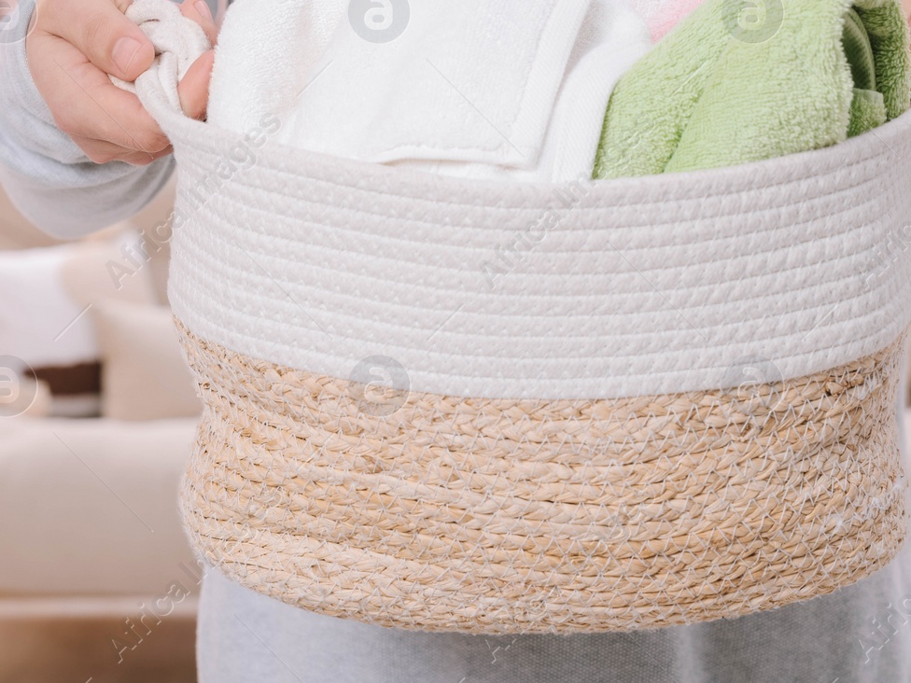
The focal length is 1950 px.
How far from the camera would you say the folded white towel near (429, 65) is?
35.8 in.
